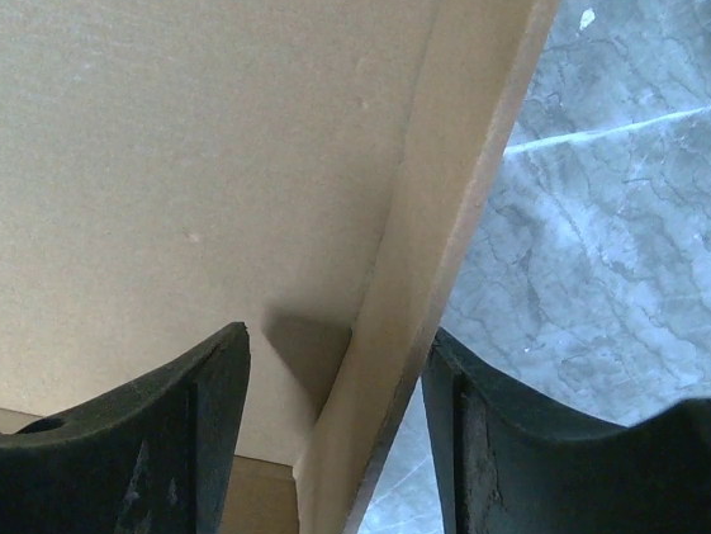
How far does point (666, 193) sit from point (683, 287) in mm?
35

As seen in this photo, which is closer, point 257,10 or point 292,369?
point 257,10

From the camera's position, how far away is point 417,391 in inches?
7.05

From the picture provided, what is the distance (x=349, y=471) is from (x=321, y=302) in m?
0.055

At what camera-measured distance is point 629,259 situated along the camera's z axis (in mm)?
169

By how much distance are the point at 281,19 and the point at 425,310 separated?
8.8cm

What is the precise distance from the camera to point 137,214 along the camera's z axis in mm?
152

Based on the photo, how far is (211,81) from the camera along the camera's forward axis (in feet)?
0.453

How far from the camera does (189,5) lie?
0.434 ft

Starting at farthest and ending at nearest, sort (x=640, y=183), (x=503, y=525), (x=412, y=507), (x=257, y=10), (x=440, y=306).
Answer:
(x=412, y=507), (x=640, y=183), (x=257, y=10), (x=440, y=306), (x=503, y=525)

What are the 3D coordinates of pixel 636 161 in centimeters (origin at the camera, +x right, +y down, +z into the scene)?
(9.1, -3.4, 16.0)

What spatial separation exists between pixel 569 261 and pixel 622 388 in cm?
5.6

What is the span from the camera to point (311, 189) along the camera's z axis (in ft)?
0.492

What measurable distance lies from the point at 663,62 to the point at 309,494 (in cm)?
17.3

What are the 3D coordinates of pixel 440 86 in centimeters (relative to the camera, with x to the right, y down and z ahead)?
(2.0, -4.3, 12.0)

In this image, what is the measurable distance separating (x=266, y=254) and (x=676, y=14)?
0.470 feet

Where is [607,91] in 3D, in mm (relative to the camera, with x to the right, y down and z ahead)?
(78, -54, 154)

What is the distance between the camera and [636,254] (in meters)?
0.169

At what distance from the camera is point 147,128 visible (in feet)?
0.469

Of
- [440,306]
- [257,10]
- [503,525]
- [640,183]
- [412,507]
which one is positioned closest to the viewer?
[503,525]

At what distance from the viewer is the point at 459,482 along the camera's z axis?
0.097 m

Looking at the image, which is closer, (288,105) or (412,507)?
(288,105)
